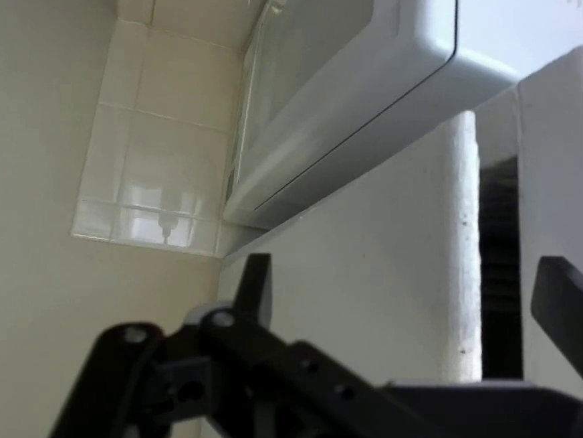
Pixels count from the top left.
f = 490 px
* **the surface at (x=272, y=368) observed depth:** 9.1 cm.
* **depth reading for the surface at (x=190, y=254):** 76.2 cm.
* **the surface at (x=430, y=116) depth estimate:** 36.2 cm.
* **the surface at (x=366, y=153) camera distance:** 43.6 cm.
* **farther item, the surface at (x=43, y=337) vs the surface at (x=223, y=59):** The surface at (x=223, y=59).
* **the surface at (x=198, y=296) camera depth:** 75.1 cm.
